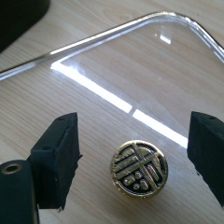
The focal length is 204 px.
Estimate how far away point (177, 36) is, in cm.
19.6
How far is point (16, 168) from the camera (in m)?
0.067
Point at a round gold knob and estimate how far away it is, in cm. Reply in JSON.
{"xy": [139, 169], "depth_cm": 11.5}
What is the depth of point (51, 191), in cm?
6.8
